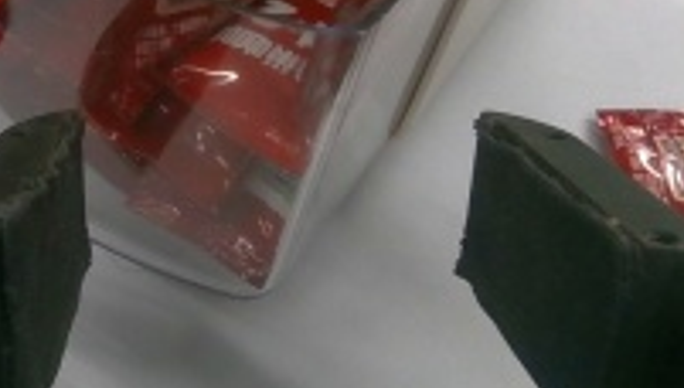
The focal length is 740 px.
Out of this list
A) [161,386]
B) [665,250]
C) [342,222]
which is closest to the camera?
[665,250]

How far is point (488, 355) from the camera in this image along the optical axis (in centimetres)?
15.8

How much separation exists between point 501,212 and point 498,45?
0.444ft

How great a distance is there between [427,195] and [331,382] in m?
0.053

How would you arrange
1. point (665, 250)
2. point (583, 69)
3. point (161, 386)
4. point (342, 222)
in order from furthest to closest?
point (583, 69)
point (342, 222)
point (161, 386)
point (665, 250)

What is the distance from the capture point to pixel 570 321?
8.3cm

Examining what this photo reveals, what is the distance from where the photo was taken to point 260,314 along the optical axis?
14.9cm

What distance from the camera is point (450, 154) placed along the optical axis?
0.188 metres

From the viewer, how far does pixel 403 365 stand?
151 millimetres

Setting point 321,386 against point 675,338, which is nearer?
point 675,338

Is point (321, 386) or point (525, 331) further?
point (321, 386)

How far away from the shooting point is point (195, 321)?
0.145 meters

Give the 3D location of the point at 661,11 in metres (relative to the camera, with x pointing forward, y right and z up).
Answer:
(0.248, 0.099, 0.058)

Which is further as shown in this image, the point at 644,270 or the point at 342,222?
the point at 342,222

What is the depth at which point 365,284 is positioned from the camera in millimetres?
160

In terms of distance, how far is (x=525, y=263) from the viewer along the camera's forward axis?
0.090 metres

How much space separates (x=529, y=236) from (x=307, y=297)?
2.88 inches

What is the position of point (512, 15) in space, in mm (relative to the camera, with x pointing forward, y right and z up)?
(230, 50, 54)

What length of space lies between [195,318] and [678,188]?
0.369 ft

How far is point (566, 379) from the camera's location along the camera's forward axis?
84 mm

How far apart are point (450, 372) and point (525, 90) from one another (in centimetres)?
8.9

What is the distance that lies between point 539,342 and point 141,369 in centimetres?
7.7

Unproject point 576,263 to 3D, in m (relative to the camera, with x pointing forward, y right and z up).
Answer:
(0.081, 0.023, -0.007)
